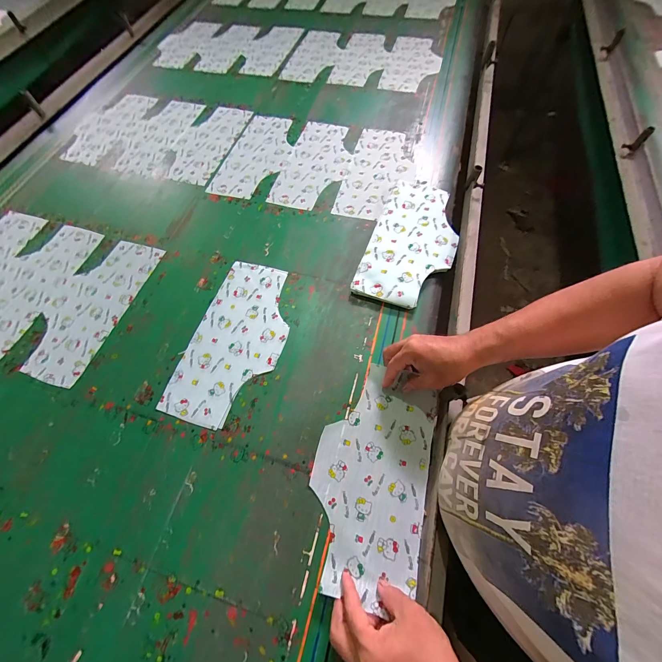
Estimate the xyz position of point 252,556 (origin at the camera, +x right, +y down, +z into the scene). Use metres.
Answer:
(-0.109, 0.312, 0.417)

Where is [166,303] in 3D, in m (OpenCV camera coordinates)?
(-0.337, -0.055, 0.617)

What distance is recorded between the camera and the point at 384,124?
88.3 centimetres

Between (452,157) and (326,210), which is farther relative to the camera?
(452,157)

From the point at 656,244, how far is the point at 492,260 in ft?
3.919

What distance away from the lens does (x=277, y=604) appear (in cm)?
39.7

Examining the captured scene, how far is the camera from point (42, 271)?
0.679 metres

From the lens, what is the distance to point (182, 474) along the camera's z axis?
18.75 inches

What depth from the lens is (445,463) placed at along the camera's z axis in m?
0.411

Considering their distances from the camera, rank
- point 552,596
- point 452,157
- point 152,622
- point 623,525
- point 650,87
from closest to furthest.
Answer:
1. point 623,525
2. point 552,596
3. point 152,622
4. point 452,157
5. point 650,87

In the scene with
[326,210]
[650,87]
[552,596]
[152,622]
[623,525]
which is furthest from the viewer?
[650,87]

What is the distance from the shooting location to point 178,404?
520 mm

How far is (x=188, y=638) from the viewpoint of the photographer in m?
0.389

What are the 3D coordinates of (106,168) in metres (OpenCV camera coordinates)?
(-0.627, -0.454, 0.843)

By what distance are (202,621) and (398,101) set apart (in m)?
1.251

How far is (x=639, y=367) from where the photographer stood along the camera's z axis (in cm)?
22.9

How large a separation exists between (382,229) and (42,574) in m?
0.804

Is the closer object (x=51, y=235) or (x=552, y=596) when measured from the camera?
(x=552, y=596)

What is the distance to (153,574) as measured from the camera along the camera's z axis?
1.375ft

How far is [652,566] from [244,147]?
1043 mm

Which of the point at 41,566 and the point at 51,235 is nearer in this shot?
the point at 41,566

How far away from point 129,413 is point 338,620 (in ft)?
1.451

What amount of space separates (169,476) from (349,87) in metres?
1.171
